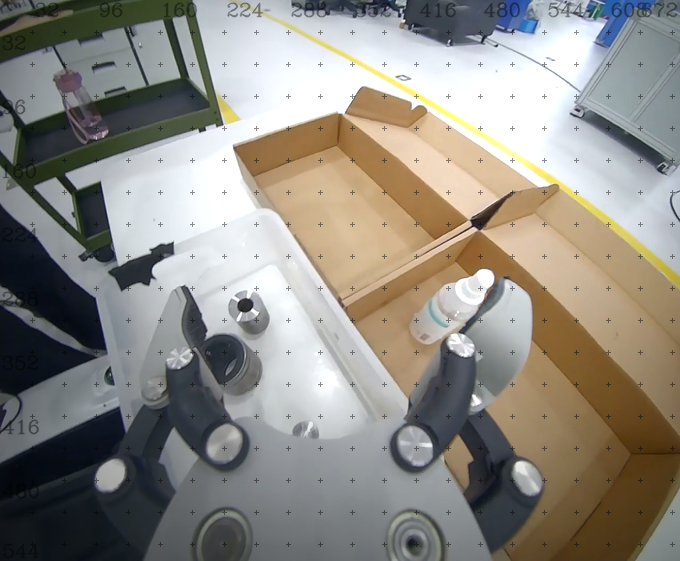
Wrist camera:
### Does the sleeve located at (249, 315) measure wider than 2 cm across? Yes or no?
yes

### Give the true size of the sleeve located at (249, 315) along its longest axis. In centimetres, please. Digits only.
5.6

